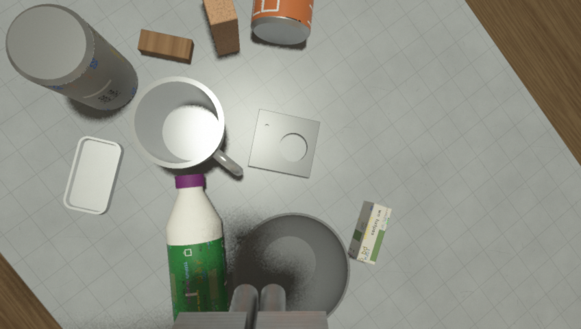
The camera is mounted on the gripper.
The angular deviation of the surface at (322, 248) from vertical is 52 degrees.
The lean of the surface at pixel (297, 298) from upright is 54 degrees.
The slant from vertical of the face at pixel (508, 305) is 90 degrees.
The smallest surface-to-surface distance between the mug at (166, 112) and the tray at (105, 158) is 1.6 inches.
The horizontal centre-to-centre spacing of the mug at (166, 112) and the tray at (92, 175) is 4.5 inches.
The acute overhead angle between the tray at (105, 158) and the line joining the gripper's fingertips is 76 degrees.
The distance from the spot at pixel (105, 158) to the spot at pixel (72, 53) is 5.7 inches.
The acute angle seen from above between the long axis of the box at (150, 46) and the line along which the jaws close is 10 degrees.
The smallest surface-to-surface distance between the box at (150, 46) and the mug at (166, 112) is 1.6 inches.
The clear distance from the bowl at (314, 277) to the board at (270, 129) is 1.9 inches.
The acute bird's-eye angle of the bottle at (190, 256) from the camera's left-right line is 85 degrees.
